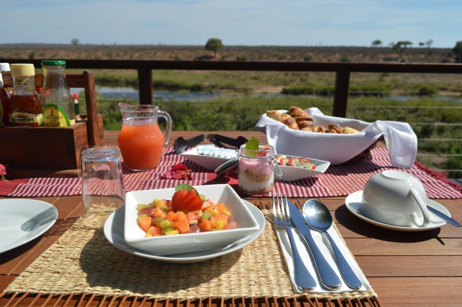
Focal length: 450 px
**Which is physically bigger? the woven placemat or the white square bowl**
the woven placemat

**Which is physically bigger? the white square plate located at (285, 169) or the white saucer located at (190, 257)**
the white square plate

**What depth does the camera see the woven placemat at, in centimetres?**
53.0 cm

**Taking depth into account, what's the distance between the white napkin in basket located at (341, 142) and the fork located at (297, 261), in centimetres?**
51.2 cm

**What's farther from the viewpoint: the fork or the white napkin in basket located at (341, 142)?**
the white napkin in basket

